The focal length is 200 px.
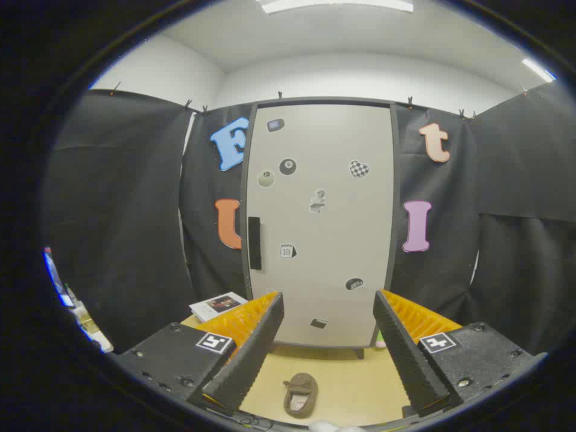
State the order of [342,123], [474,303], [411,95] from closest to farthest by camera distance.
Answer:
1. [342,123]
2. [474,303]
3. [411,95]

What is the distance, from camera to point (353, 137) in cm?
41.6

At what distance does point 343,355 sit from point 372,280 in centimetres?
43.0

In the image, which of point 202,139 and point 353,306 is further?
point 202,139

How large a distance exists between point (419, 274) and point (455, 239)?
0.319 metres

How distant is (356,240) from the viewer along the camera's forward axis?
0.429 metres

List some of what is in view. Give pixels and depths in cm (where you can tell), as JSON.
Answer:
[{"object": "tan wooden floor", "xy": [355, 384]}, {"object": "black vertical bar handle", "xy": [255, 242], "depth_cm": 47.9}]

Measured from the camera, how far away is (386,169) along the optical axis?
1.319 feet

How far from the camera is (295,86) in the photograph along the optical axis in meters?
1.094

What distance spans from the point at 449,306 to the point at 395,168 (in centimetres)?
117.1

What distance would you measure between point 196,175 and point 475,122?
184.3cm

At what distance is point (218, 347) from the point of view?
0.064 meters

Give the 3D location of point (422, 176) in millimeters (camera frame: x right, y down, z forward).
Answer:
(708, -260, 857)

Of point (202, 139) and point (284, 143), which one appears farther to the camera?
point (202, 139)

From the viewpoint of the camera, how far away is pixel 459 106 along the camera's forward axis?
750 millimetres

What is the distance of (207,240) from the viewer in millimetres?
1123

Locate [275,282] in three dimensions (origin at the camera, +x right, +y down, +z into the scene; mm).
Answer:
(-39, 196, 486)

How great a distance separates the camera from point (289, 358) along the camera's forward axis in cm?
54.8
